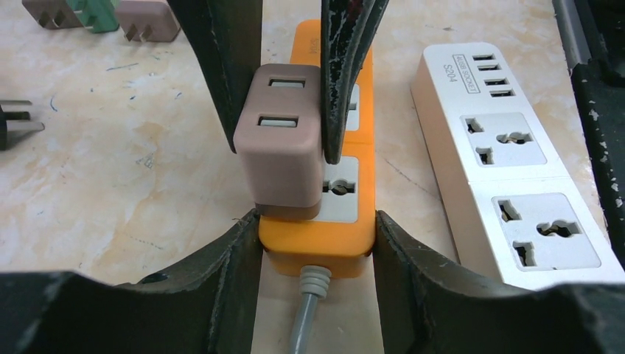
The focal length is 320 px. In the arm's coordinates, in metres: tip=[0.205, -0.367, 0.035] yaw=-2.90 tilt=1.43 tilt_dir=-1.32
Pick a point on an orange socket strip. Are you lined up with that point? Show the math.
Orange socket strip: at (302, 243)
Where the gripper would land if lowered vertically: (317, 218)
Offset right in the image ≈ -0.005 m
Offset up in the image ≈ -0.018 m
Image right, in the arm's axes = (cos(yaw), sin(yaw)) = (cos(-2.90), sin(-2.90)) = (-0.971, -0.239)
Image up, in the arm's axes = (-sin(yaw), cos(yaw)) = (0.239, -0.971)
Move = offset right · image right + offset up · image up = -0.005 · (-0.971, -0.239) + (-0.018) · (0.239, -0.971) = (0.001, 0.019) m
Goal = tip + move = (0.205, -0.367) + (0.001, 0.019) = (0.206, -0.348) m
Length of the move = √(0.001² + 0.019²) = 0.019 m
Lined up (within 0.02 m)? 0.019 < 0.02, so yes
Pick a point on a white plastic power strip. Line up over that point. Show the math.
White plastic power strip: at (528, 235)
Where the gripper would land if lowered vertically: (317, 218)
Offset right in the image ≈ 0.089 m
Offset up in the image ≈ -0.014 m
Image right, in the arm's axes = (cos(yaw), sin(yaw)) = (cos(-2.90), sin(-2.90)) = (-0.971, -0.239)
Image up, in the arm's axes = (-sin(yaw), cos(yaw)) = (0.239, -0.971)
Move = offset right · image right + offset up · image up = 0.089 · (-0.971, -0.239) + (-0.014) · (0.239, -0.971) = (-0.090, -0.008) m
Goal = tip + move = (0.205, -0.367) + (-0.090, -0.008) = (0.115, -0.375) m
Length of the move = √((-0.090)² + (-0.008)²) = 0.090 m
Lined up already (within 0.02 m)? 0.090 ≥ 0.02, so no
